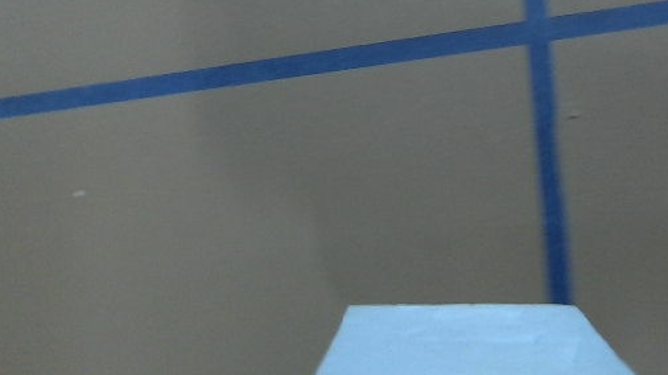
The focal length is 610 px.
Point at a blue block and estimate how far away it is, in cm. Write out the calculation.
Position in the image: (400, 361)
Endpoints: (324, 361), (621, 361)
Size in pixels = 621 - 324 = 297 px
True size ≈ 5.8 cm
Depth = focal length × true size / size in pixels = 610 × 5.8 / 297 = 11.9 cm
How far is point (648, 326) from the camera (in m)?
0.247
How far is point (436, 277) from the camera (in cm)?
25.9
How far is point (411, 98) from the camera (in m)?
0.267
